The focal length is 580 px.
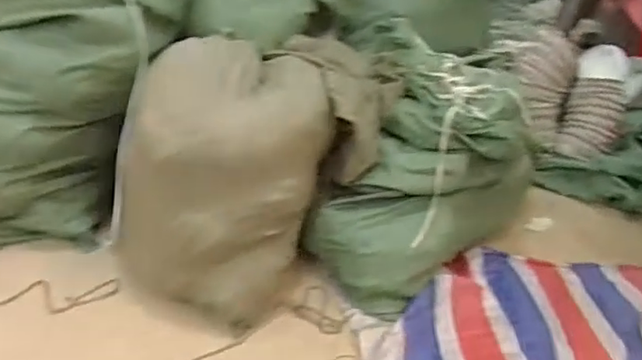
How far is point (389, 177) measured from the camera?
126.5 centimetres

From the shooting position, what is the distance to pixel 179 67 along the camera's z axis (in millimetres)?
1052

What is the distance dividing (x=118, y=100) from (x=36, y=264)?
16.33 inches

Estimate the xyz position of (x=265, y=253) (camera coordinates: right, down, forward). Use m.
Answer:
(-0.111, 0.147, 1.166)

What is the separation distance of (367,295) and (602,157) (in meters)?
1.00

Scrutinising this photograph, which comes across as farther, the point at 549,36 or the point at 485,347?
the point at 549,36

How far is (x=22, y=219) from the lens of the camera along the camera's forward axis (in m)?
1.28

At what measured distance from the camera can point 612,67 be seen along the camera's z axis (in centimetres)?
208.9

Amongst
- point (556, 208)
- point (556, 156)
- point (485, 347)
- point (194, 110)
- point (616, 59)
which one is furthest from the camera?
point (616, 59)

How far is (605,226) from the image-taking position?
1.63 metres

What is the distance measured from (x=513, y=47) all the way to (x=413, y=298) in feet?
4.35

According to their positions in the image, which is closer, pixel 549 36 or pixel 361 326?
pixel 361 326

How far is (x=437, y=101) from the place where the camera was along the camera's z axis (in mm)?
1259

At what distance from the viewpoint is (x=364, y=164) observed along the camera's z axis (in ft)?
4.13

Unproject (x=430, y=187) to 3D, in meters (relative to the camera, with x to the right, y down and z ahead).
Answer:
(0.228, 0.015, 1.219)

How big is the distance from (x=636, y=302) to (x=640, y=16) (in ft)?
5.64

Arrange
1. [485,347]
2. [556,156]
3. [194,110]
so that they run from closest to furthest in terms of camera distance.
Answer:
[194,110]
[485,347]
[556,156]

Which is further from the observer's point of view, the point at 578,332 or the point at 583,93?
the point at 583,93

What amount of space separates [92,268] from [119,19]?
55.2 cm

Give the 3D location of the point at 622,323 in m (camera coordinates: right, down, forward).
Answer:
(0.658, 0.314, 1.273)

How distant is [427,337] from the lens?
3.977ft

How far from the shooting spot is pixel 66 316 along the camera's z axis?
118.6 centimetres

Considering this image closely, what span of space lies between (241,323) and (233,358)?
0.07 m
